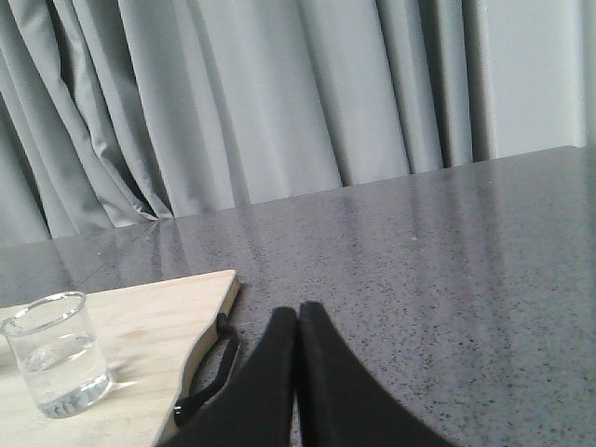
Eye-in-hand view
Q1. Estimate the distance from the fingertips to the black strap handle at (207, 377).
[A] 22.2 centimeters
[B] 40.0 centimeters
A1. A

